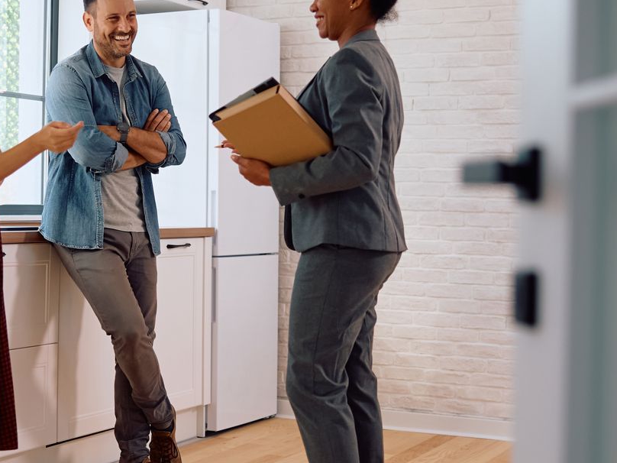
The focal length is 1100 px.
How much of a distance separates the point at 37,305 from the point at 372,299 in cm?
125

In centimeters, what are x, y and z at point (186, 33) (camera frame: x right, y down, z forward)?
(-51, -83, 458)

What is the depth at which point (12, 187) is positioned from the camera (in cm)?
467

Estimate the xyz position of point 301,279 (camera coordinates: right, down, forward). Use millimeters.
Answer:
(-19, 111, 2559)

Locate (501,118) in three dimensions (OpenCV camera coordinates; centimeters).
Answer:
(81, -48, 473)

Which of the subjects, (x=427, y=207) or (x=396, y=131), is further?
(x=427, y=207)

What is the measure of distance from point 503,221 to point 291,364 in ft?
7.83

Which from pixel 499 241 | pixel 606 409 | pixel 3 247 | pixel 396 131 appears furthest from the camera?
pixel 499 241

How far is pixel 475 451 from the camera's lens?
4.43 meters

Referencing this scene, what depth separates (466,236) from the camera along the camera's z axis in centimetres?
480

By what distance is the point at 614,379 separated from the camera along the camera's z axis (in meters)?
0.83

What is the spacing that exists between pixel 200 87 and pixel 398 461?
67.1 inches

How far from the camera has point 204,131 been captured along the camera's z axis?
179 inches

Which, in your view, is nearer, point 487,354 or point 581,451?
point 581,451

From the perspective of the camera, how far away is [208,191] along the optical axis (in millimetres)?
4547

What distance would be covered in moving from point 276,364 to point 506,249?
1.15 meters

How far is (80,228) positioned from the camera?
3340mm

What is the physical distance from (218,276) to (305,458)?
32.1 inches

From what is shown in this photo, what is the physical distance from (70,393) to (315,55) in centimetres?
219

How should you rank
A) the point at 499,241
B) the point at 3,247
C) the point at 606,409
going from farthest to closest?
1. the point at 499,241
2. the point at 3,247
3. the point at 606,409

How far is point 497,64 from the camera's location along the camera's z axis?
4740 mm

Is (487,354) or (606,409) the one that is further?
(487,354)

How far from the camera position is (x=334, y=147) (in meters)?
2.50
